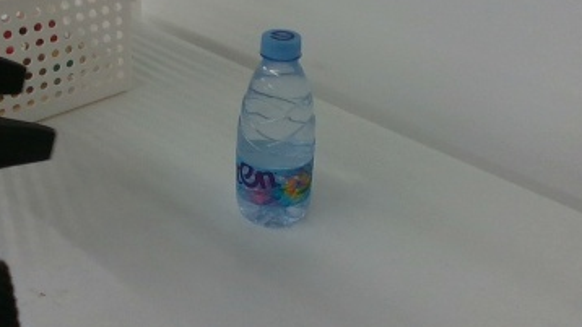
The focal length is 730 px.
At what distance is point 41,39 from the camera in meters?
0.732

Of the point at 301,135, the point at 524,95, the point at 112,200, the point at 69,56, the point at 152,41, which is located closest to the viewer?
the point at 301,135

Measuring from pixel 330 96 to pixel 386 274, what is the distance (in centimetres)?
33.5

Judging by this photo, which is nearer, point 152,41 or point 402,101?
point 402,101

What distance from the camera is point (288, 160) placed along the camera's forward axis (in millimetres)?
591

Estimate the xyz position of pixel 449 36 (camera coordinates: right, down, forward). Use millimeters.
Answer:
(161, -129, 746)

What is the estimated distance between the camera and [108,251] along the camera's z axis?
0.586 metres

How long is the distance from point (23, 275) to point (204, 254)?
0.450 feet

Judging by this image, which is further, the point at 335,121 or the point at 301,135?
the point at 335,121

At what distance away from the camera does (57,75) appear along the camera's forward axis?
0.768 m

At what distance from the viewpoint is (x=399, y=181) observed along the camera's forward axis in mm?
713

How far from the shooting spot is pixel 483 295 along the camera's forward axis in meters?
0.579

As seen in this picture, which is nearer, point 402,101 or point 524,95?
point 524,95

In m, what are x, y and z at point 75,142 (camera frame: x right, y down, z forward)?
(-0.216, -0.021, 0.732)

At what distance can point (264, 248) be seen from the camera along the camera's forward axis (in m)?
0.605

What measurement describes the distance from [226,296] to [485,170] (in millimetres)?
354

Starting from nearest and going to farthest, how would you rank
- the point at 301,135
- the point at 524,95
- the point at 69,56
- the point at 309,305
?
the point at 309,305, the point at 301,135, the point at 524,95, the point at 69,56

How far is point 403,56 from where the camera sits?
790mm

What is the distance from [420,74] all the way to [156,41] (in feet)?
1.243

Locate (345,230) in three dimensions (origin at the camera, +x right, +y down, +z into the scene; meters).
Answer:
(0.047, 0.057, 0.635)

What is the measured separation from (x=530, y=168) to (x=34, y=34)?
0.514 m

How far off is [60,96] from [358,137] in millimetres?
322

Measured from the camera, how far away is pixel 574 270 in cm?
61.8
